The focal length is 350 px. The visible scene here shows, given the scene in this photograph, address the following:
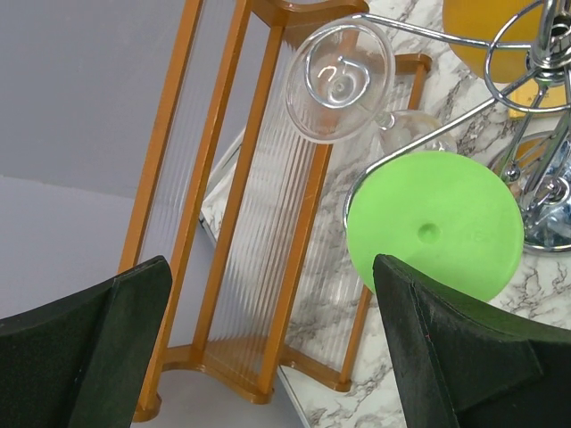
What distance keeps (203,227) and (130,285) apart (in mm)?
672

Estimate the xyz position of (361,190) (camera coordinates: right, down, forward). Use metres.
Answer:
(0.035, -0.014, 0.170)

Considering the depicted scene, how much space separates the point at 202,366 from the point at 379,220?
1.223ft

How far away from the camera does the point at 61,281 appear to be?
0.485m

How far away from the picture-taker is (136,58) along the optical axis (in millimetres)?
519

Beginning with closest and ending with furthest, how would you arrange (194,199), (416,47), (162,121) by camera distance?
1. (194,199)
2. (162,121)
3. (416,47)

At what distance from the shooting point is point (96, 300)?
9.3 cm

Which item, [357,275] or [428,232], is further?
[357,275]

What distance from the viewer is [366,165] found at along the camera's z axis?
21.78 inches

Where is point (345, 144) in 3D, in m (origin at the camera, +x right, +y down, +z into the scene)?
(0.094, -0.122, 0.580)

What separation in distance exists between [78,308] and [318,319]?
20.00 inches

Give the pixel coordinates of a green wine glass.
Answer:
[435, 223]

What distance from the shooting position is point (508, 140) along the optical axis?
1.449 feet

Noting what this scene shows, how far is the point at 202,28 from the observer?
38.2cm

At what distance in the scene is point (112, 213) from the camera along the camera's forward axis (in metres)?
0.649

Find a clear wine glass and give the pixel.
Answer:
[338, 79]

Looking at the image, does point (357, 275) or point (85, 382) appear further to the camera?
point (357, 275)

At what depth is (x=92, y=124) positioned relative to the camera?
0.560 metres

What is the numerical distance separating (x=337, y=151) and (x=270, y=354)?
1.119 feet
